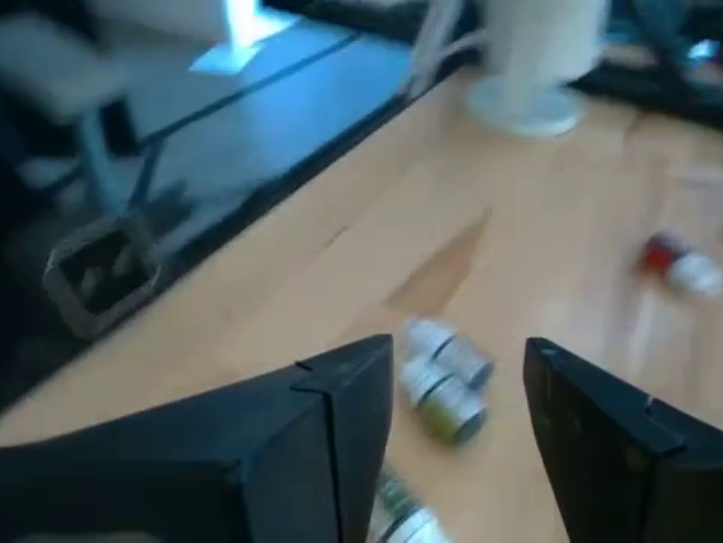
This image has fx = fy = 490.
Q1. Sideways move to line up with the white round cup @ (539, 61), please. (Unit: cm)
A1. 8.2 cm to the right

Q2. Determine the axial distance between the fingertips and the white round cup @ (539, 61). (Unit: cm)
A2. Approx. 31.3 cm

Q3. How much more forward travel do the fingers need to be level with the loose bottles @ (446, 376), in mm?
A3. Approx. 88 mm

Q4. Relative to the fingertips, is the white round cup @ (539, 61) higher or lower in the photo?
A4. Higher

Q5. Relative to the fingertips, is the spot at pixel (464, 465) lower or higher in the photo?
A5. Lower

